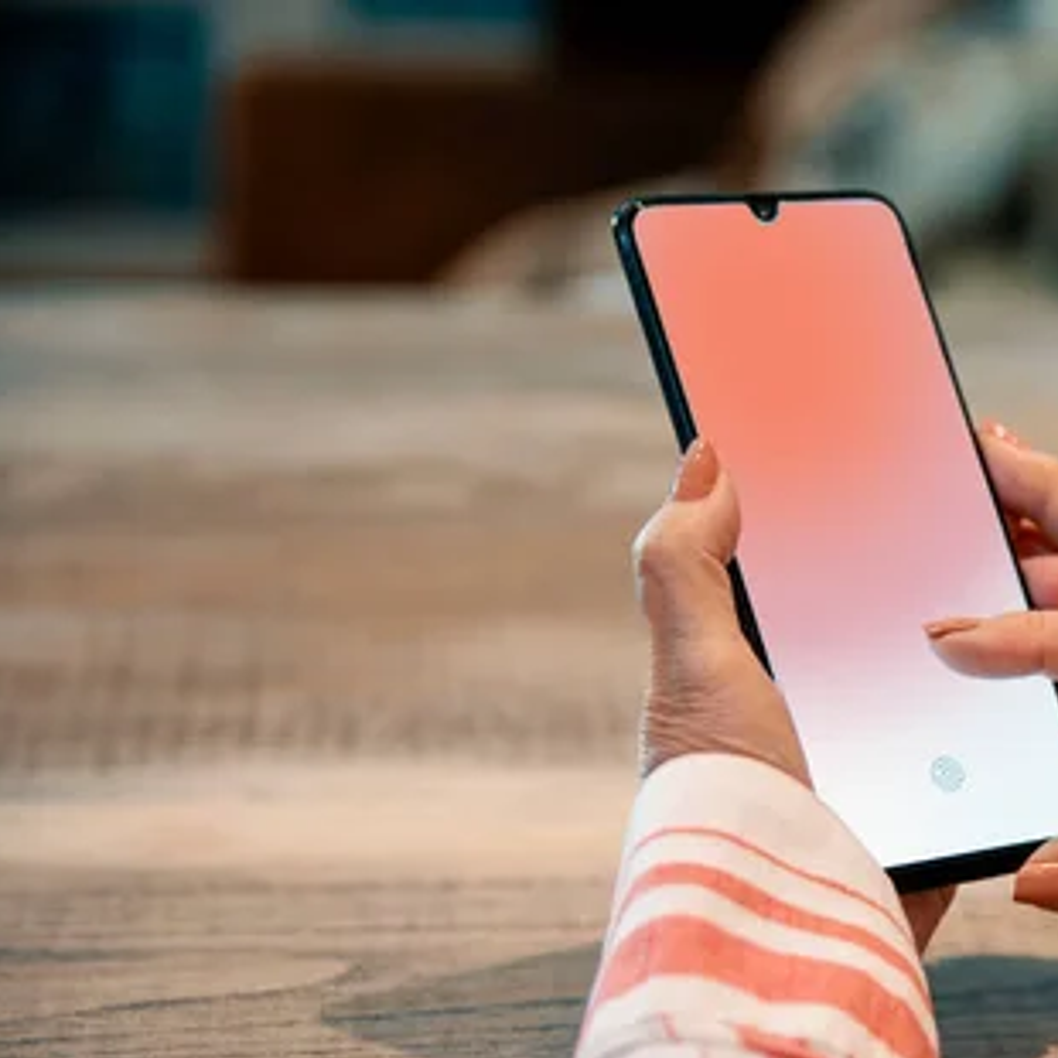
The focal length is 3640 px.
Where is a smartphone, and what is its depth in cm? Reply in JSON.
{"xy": [854, 520], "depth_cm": 77.2}
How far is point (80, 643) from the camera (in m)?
0.987
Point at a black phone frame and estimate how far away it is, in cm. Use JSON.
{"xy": [687, 435], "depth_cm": 75.9}
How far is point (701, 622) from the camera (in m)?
0.714
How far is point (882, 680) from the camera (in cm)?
76.0
